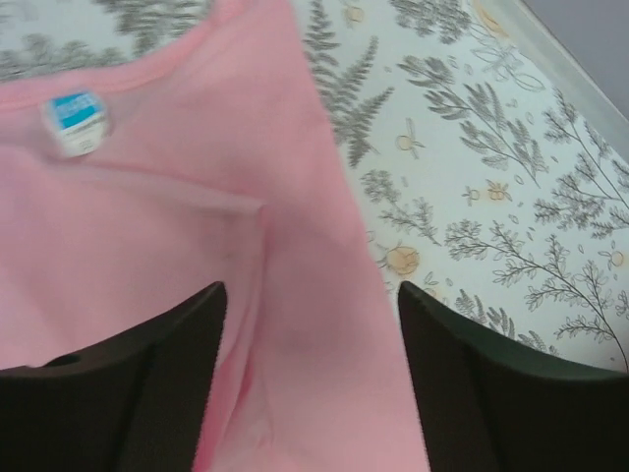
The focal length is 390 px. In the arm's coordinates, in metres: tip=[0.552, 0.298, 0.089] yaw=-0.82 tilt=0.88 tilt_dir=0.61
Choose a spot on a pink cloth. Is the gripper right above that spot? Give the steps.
Pink cloth: pixel (214, 182)
Spot straight below the gripper: (293, 275)
Offset right in the image ≈ -0.041 m
Offset up in the image ≈ 0.047 m
Image right, in the arm's axes = (cos(yaw), sin(yaw)) = (cos(-0.82), sin(-0.82)) = (0.682, -0.731)
Image up, in the arm's axes = (-sin(yaw), cos(yaw)) = (0.731, 0.682)
Move = offset right × image right + offset up × image up = -0.041 × (0.682, -0.731) + 0.047 × (0.731, 0.682) = (0.006, 0.062) m
New position = tip + move = (0.552, 0.298) + (0.006, 0.062) = (0.558, 0.360) m
Length of the move = √(0.006² + 0.062²) = 0.062 m
Lined up (within 0.02 m)? 0.062 ≥ 0.02, so no
